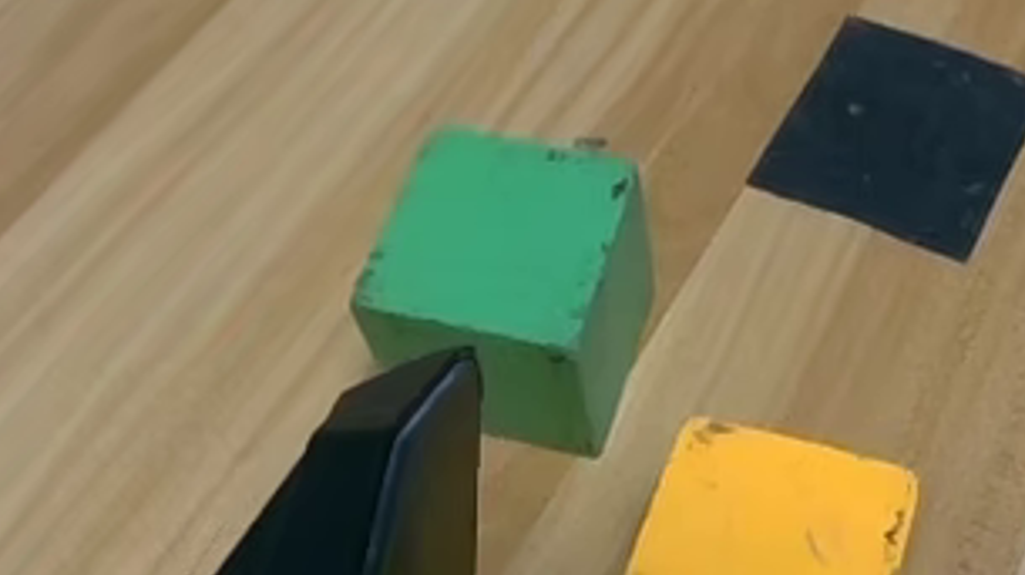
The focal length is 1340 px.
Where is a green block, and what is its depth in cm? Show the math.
Position in the image: (509, 253)
Edge pixels: (378, 243), (643, 319)
Apparent span = √((643 - 378)² + (319 - 243)²) = 276 px
Actual span ≈ 5.1 cm
Depth = focal length × actual span / apparent span = 1340 × 5.1 / 276 = 24.8 cm
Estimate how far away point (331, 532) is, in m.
0.089
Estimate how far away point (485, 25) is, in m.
0.313
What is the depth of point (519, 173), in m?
0.238
